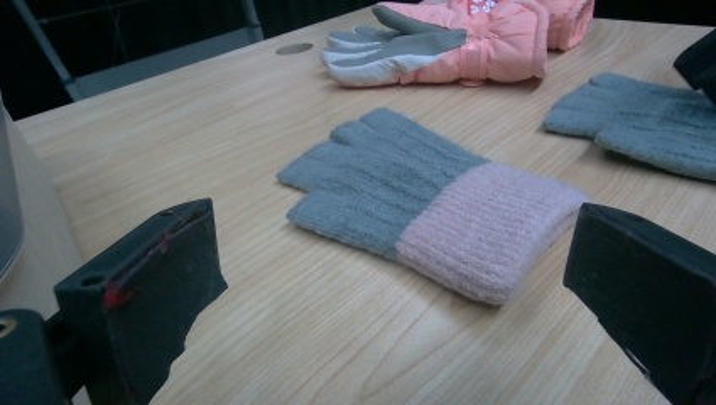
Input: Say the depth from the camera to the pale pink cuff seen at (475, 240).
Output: 15.2 centimeters
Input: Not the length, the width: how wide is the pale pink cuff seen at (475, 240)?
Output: 5.3 centimeters
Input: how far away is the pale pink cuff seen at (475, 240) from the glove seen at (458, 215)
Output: 1.7 centimeters
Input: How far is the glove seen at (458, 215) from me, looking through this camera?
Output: 16.6 centimeters
